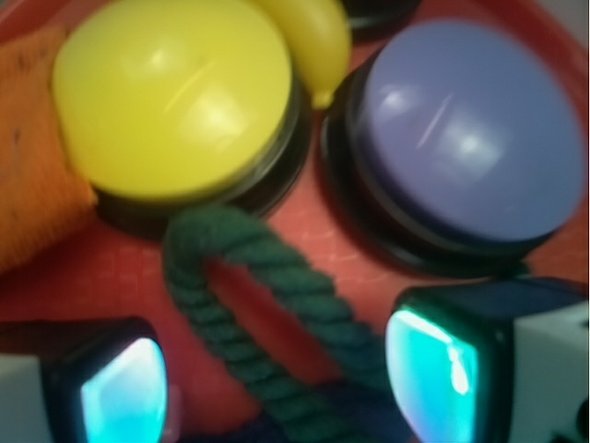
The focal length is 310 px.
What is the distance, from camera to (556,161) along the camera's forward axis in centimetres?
7.6

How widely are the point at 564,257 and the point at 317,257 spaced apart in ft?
0.310

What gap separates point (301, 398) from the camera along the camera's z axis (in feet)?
0.264

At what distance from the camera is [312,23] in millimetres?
90

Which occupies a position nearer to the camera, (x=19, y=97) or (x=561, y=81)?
(x=19, y=97)

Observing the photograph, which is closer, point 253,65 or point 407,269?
point 253,65

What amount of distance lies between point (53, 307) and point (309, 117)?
0.107 m

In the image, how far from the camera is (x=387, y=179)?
82mm

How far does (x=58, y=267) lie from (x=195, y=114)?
73mm

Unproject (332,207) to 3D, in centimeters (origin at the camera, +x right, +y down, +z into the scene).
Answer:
(1.8, -0.7, 10.6)

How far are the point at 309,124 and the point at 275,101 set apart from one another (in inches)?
0.96

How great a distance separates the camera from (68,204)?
69mm

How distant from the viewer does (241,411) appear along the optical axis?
91mm

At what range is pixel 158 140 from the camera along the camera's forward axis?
0.074m

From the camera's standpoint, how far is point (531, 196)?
0.075 m

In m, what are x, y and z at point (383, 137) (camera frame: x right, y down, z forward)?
(0.028, -0.024, 0.081)

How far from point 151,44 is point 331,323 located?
83 millimetres

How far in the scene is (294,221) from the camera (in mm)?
106

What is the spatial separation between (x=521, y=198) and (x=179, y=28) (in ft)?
0.330

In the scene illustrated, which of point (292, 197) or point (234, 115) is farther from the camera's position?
point (292, 197)

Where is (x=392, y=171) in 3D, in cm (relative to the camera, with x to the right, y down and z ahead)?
(3.0, -1.4, 8.0)
